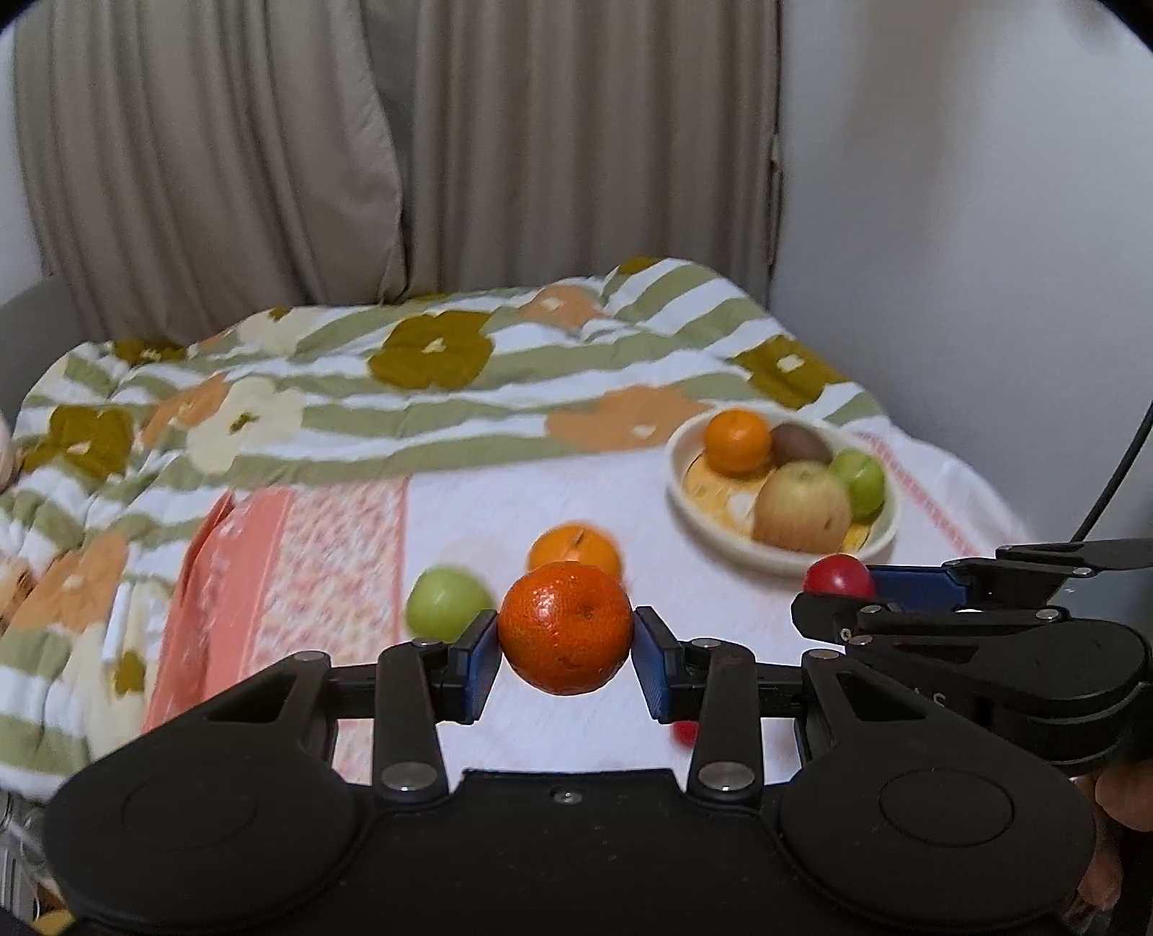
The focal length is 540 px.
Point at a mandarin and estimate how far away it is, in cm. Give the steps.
Position in the image: (566, 628)
Edge pixels: (565, 561), (565, 695)
Span in pixels = 695 − 561 = 134 px
Actual span ≈ 3.6 cm
Distance = focal length × actual span / span in pixels = 540 × 3.6 / 134 = 14.5 cm
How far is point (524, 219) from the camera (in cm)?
128.7
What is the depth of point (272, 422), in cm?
85.5
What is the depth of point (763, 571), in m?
0.37
